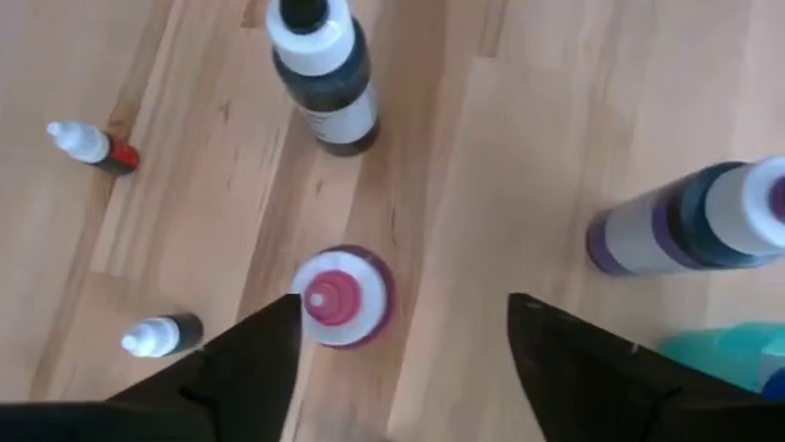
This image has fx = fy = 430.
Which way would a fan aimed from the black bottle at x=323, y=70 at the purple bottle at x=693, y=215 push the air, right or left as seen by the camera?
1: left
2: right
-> 2
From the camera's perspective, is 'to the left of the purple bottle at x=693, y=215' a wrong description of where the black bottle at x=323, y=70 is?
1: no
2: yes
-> 1
